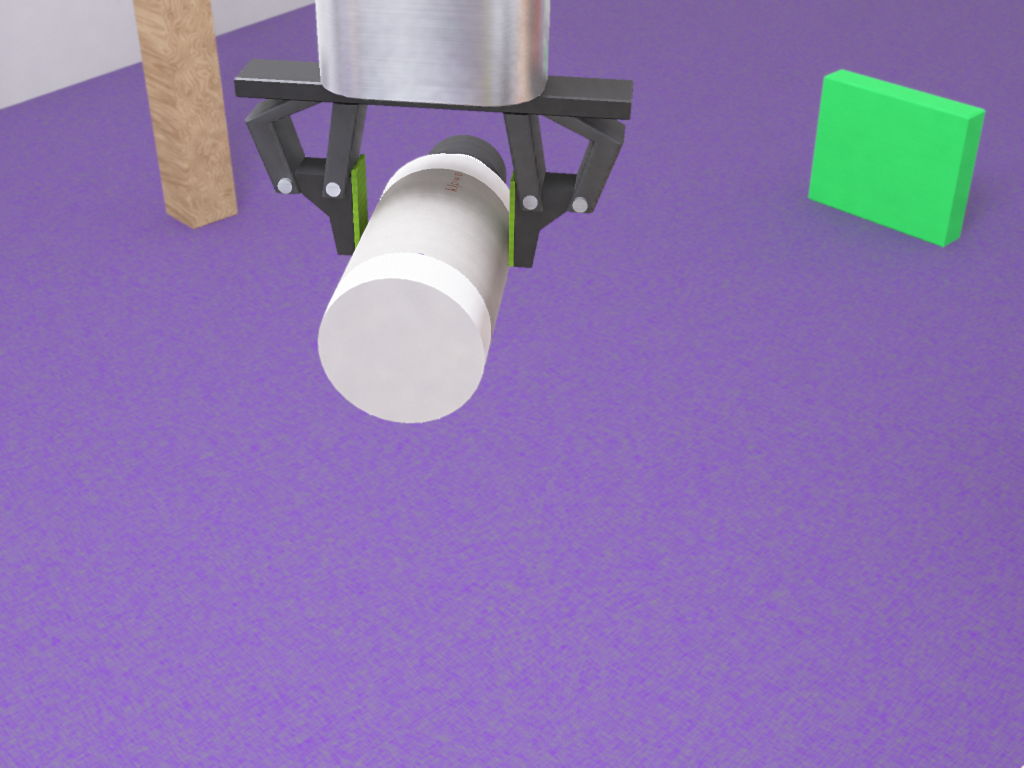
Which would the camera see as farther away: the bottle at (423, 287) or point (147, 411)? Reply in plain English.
Point (147, 411) is deeper.
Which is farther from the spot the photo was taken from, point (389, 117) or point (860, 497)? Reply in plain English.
The farther one is point (389, 117).
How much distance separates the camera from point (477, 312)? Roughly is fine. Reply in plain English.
I'd estimate 0.4 m.
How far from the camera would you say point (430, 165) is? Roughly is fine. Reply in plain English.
Approximately 0.4 m.
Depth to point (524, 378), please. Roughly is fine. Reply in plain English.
It's roughly 2.3 m from the lens.
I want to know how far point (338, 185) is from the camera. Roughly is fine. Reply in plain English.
That's 0.4 m.
